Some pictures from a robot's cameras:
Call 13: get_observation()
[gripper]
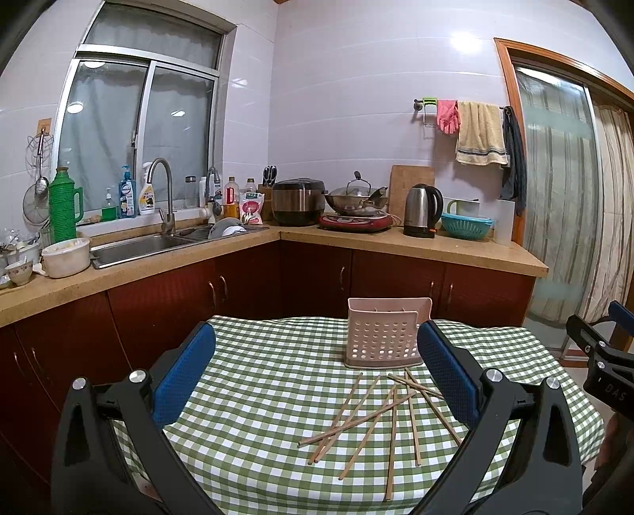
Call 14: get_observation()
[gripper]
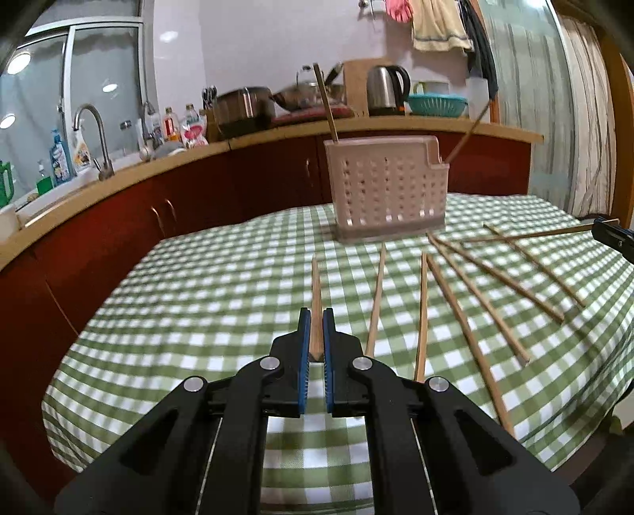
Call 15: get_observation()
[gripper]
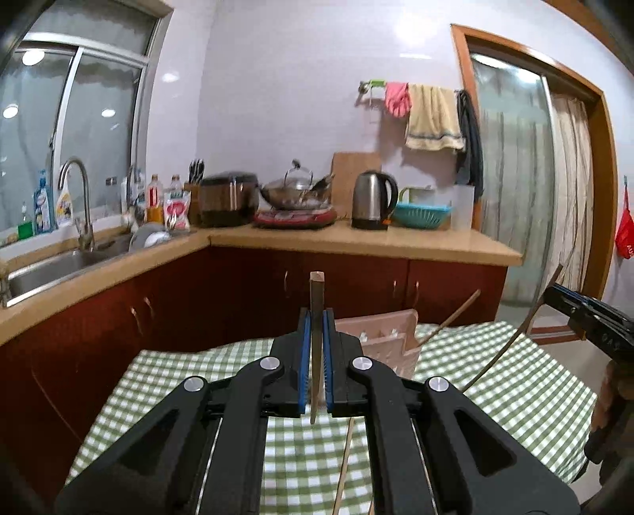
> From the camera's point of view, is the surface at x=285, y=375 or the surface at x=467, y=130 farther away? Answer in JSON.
{"result": "surface at x=467, y=130"}
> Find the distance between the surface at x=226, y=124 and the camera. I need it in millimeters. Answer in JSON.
{"result_mm": 1322}
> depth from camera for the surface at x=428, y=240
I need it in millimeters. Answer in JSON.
{"result_mm": 779}
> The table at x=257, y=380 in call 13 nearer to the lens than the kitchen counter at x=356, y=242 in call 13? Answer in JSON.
{"result": true}
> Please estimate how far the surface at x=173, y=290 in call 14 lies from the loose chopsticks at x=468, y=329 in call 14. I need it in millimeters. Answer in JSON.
{"result_mm": 362}
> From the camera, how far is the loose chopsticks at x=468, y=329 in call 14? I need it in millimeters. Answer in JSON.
{"result_mm": 179}
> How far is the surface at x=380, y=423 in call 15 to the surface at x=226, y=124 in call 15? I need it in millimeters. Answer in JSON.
{"result_mm": 1656}
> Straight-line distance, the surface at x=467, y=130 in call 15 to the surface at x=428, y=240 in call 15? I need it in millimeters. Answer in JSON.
{"result_mm": 690}
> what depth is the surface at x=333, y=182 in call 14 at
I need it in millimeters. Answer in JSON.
{"result_mm": 322}
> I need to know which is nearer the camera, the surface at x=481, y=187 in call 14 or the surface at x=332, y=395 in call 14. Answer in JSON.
{"result": "surface at x=332, y=395 in call 14"}
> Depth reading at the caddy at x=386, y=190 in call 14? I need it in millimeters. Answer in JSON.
{"result_mm": 321}
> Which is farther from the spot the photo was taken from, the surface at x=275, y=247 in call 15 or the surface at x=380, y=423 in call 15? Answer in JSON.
{"result": "surface at x=275, y=247 in call 15"}
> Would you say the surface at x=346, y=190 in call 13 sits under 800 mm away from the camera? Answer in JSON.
{"result": false}
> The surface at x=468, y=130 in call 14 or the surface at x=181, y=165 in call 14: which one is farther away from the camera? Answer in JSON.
{"result": "surface at x=181, y=165 in call 14"}
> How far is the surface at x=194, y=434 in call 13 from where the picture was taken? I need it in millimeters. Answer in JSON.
{"result_mm": 278}
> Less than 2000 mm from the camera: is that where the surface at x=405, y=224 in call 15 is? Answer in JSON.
{"result": true}
